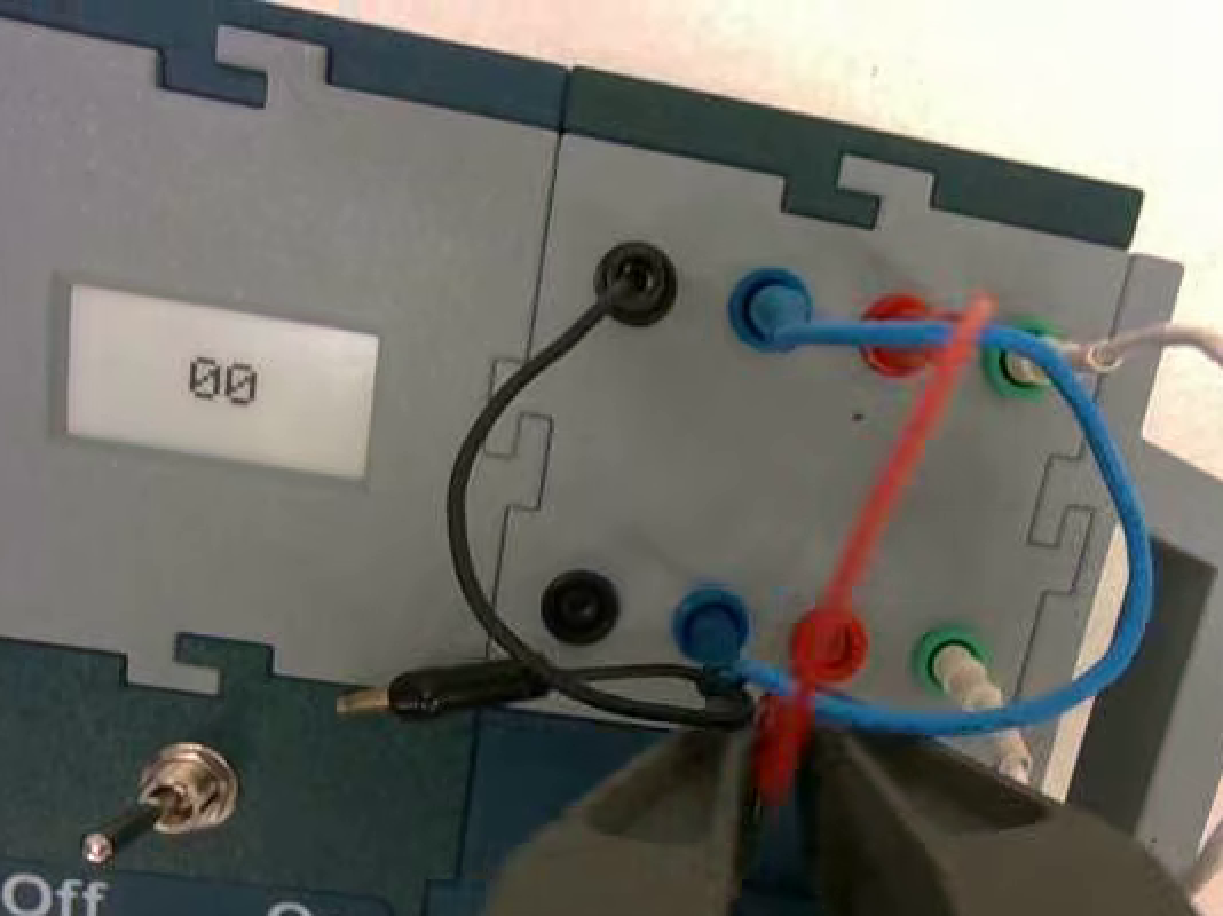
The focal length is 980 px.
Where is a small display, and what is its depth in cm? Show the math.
Pixel: (200, 378)
Edge pixels: (69, 359), (373, 406)
Span in pixels = sqrt((373 - 69)^2 + (406 - 359)^2) = 308 px
Real span ≈ 4.9 cm
Depth = focal length * real span / span in pixels = 980 * 4.9 / 308 = 15.6 cm
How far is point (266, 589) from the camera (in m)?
0.170
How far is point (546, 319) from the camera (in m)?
0.163
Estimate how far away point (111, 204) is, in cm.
15.3
